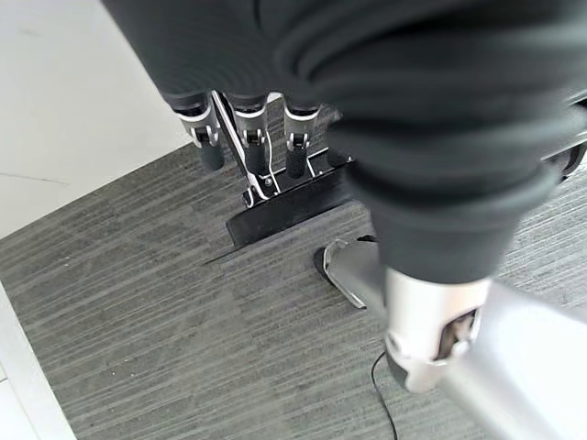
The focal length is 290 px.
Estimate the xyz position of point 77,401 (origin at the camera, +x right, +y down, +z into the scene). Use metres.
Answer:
(-0.626, 0.470, 0.803)

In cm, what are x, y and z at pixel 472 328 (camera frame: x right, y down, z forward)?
(8.3, 4.4, 13.6)

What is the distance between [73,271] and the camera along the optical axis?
30.60 inches

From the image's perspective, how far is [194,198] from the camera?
29.26 inches

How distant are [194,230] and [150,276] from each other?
173mm

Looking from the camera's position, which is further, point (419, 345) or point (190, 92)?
point (419, 345)

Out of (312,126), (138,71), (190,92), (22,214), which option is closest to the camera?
(190,92)

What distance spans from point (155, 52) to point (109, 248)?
85.5 cm

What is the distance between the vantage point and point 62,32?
317 mm

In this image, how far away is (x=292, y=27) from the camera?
4.6 centimetres

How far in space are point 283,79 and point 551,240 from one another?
0.879 meters

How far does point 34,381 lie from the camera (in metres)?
0.798

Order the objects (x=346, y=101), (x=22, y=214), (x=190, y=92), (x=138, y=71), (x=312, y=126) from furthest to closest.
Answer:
(x=22, y=214), (x=138, y=71), (x=312, y=126), (x=190, y=92), (x=346, y=101)

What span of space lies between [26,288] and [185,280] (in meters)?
0.459

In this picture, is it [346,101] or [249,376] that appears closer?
[346,101]

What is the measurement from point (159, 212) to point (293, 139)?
70.9 cm

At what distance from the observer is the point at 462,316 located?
121mm

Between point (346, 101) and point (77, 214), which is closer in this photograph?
point (346, 101)

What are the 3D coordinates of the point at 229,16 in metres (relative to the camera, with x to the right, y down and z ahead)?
(-0.011, -0.036, 0.047)

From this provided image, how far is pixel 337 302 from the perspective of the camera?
28.95 inches

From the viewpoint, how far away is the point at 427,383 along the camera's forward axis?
0.625 ft

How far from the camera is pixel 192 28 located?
0.171ft

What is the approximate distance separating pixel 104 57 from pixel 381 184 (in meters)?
0.478
